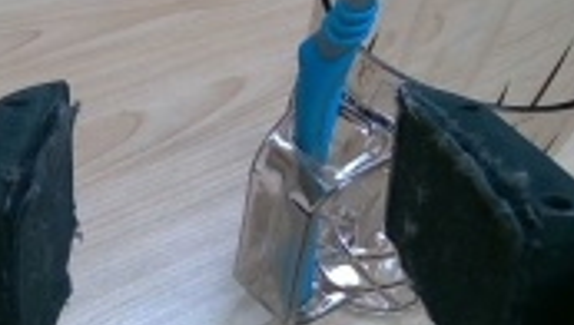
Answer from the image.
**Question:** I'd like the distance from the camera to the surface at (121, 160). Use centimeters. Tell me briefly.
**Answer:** I'd estimate 26.5 centimeters.

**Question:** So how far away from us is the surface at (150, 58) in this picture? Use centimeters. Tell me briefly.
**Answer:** 30.4 centimeters or so.

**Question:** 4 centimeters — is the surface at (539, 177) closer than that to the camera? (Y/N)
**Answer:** N

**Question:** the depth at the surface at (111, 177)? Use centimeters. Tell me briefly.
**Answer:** Roughly 25.9 centimeters from the viewpoint.

